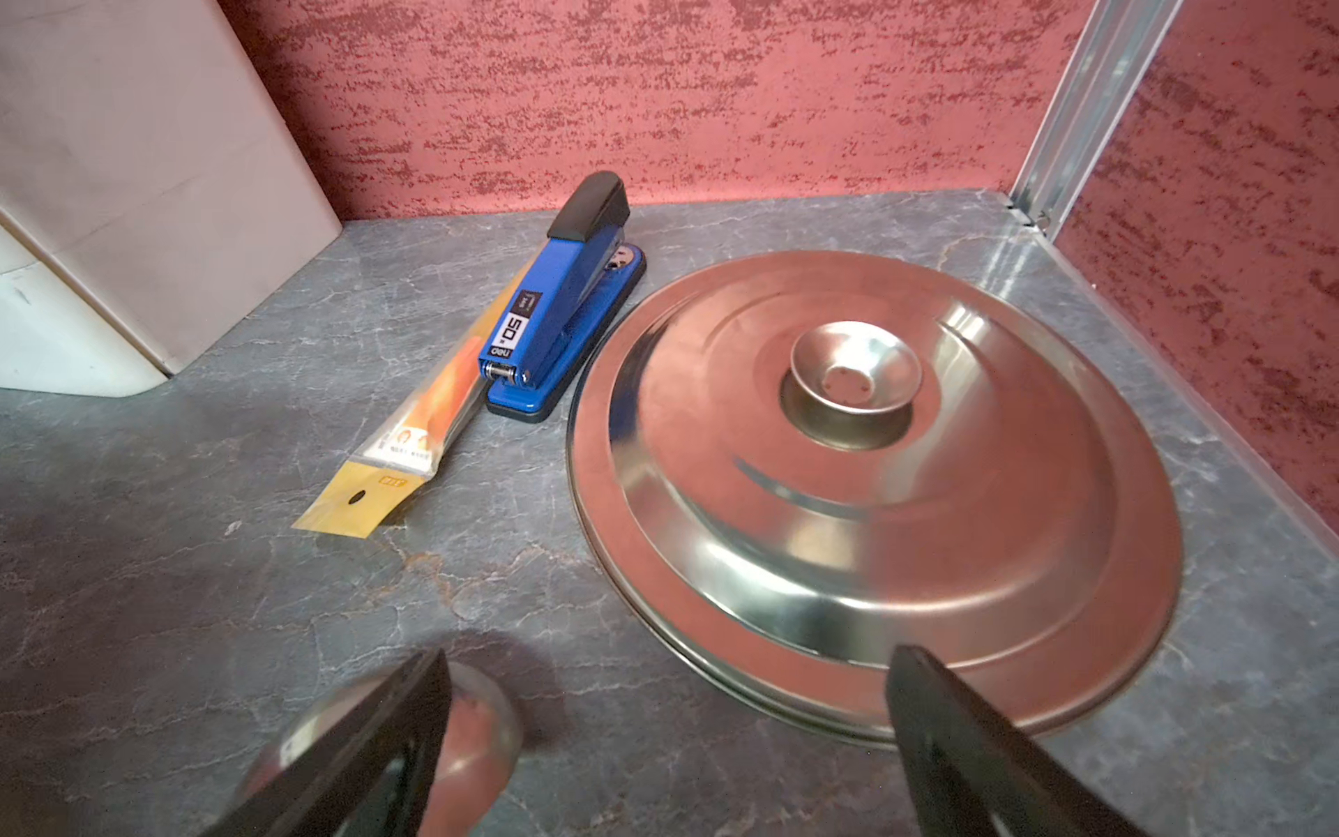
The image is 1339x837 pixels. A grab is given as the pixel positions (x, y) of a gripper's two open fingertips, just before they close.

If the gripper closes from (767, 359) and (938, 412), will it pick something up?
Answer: Yes

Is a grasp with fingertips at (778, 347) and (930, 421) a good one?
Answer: Yes

